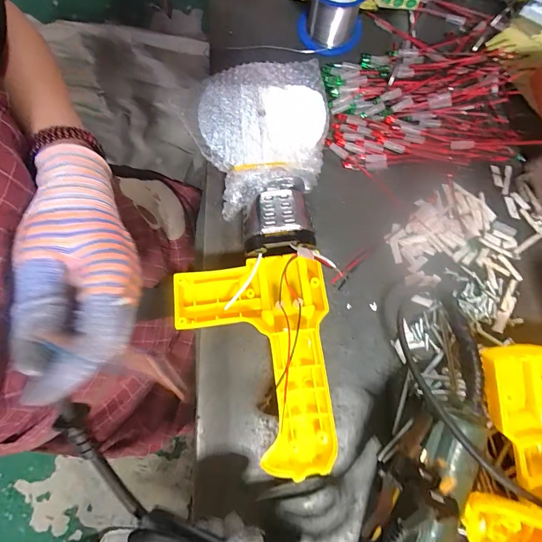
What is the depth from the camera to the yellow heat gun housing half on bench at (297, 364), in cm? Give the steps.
Opposite edges: (293, 252), (293, 482)
True size across the view ~ 17.8 cm
Size in pixels = 482 - 252 = 230 px
Focal length ~ 330 px
Depth = focal length * true size / size in pixels = 330 * 17.8 / 230 = 25.5 cm
